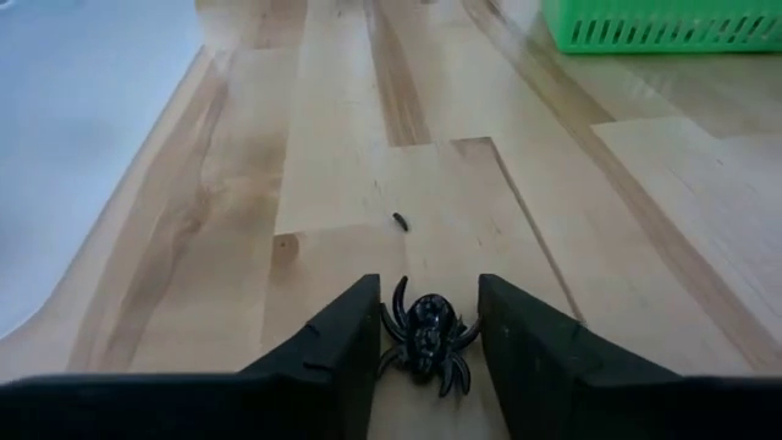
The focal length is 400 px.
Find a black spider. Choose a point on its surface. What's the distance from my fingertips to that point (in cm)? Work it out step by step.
Where the fingertips would meet: pixel (431, 293), depth: about 11.0 cm
Black spider: pixel (430, 335), depth: about 9.7 cm
Ahead = object depth - fingertip depth = 9.7 - 11.0 = -1.3 cm
Right of the fingertips: about -0.1 cm
Down from the fingertips: about 0.8 cm
Total distance = sqrt(ahead^2 + right^2 + down^2) = sqrt((-1.3)^2 + (-0.1)^2 + 0.8^2) = 1.5 cm
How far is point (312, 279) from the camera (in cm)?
11.4
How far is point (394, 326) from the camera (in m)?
0.101
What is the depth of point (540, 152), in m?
0.147
